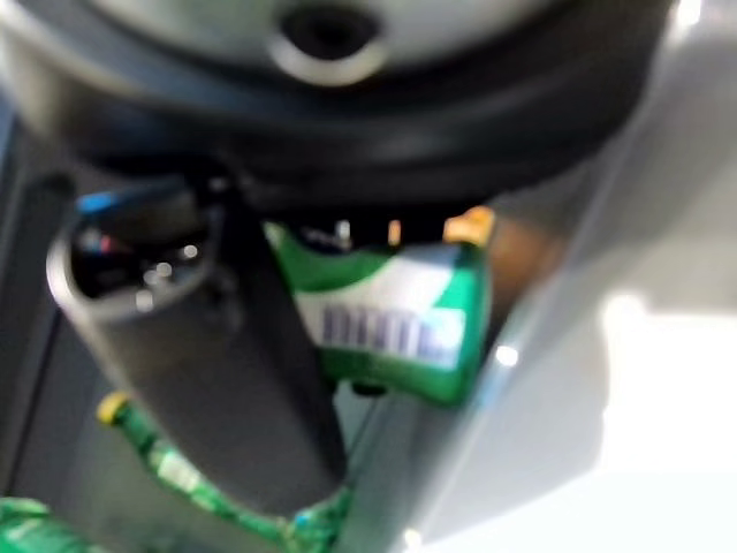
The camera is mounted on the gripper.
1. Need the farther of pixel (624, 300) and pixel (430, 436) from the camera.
Pixel (430, 436)
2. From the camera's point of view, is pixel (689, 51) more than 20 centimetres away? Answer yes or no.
No
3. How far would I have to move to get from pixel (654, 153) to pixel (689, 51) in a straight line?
Around 3.1 centimetres
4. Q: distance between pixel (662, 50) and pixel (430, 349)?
Around 10.1 centimetres
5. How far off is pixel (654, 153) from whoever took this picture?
Around 8.6 centimetres
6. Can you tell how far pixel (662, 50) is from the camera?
Around 9.2 centimetres
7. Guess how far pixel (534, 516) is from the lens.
Around 7.9 centimetres
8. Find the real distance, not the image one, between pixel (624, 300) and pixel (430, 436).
Around 7.1 centimetres
